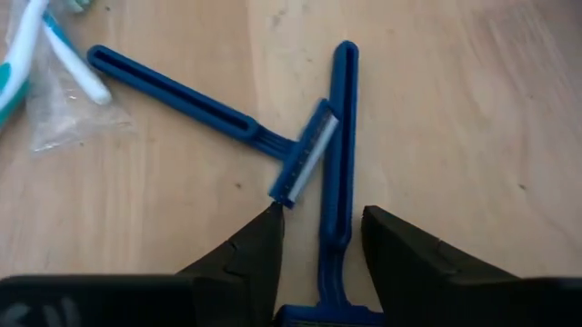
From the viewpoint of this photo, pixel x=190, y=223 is 9.1 centimetres away.
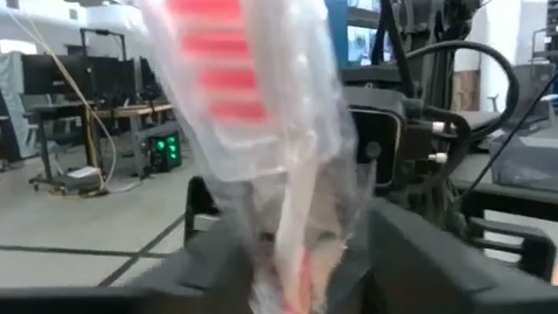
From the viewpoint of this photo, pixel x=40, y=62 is 353.8 centimetres away.
